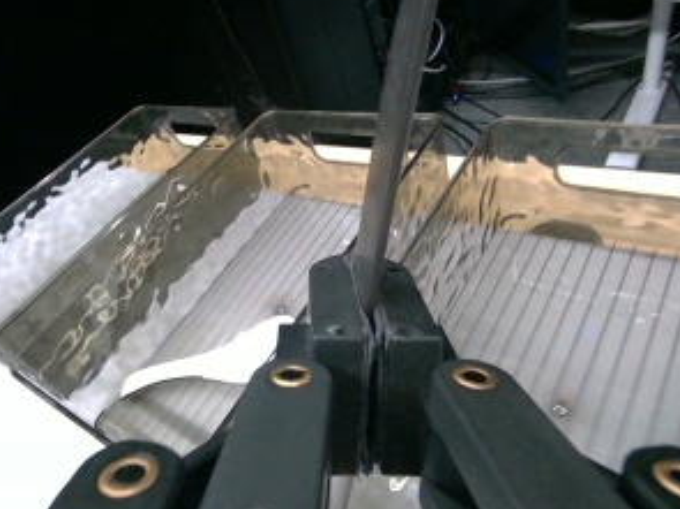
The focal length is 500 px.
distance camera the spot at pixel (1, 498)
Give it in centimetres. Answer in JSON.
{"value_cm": 30.1}

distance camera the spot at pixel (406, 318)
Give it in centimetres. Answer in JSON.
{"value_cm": 8.3}

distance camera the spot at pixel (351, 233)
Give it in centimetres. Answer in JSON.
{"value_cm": 38.3}

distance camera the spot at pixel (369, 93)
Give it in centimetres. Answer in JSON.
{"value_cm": 141.5}

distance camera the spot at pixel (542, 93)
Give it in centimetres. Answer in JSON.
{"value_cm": 164.2}

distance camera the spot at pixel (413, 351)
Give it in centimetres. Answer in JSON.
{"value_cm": 7.8}

